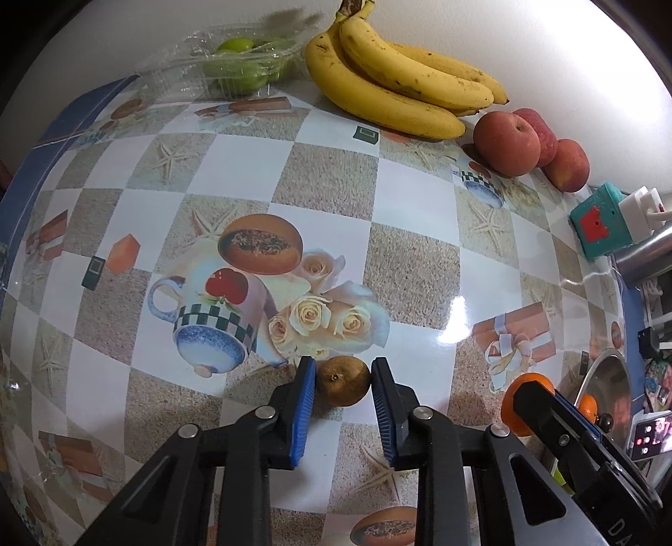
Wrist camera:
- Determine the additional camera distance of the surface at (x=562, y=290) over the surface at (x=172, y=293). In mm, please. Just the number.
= 52
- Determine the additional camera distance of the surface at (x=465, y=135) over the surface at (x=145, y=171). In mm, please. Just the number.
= 77
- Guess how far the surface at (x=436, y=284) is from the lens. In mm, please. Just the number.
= 161
